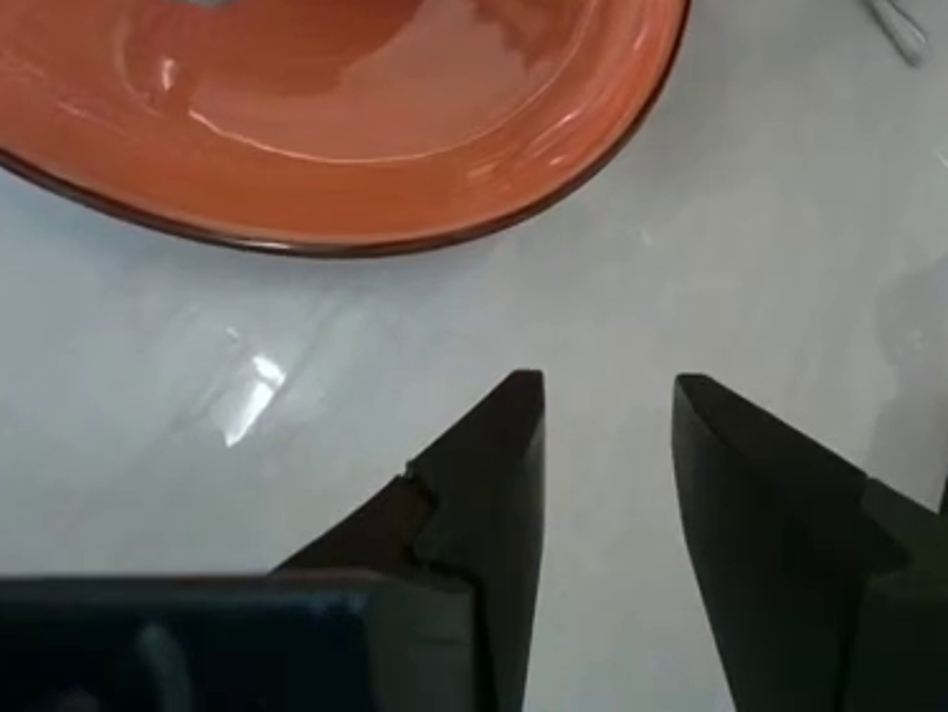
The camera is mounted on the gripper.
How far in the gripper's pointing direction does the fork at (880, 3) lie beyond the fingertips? About 31.5 cm, forward only.
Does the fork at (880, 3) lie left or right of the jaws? Pretty sure it's right.
